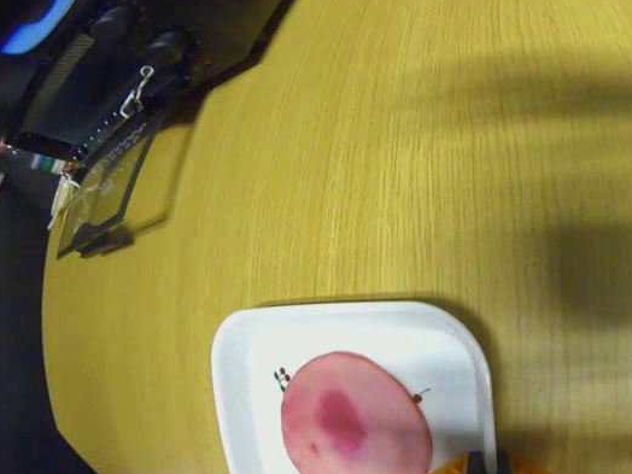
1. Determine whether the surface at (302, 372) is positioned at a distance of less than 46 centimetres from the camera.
yes
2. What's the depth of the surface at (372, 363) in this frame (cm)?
16.6 centimetres
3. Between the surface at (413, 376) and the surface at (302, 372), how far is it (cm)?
6.1 centimetres
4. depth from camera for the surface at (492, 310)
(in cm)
15.0 centimetres
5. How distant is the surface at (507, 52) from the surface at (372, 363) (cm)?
19.9 centimetres
